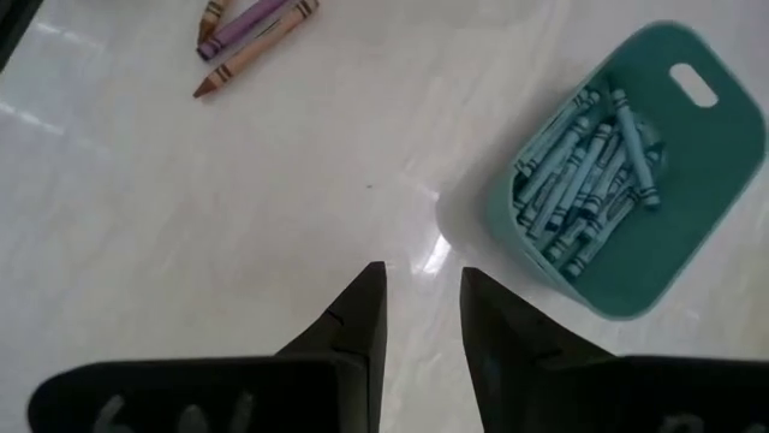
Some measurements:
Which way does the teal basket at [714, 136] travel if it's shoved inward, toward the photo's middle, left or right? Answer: left
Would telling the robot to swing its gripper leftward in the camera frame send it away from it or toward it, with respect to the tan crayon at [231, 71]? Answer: toward it
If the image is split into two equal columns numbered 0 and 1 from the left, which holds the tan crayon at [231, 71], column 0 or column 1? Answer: column 0
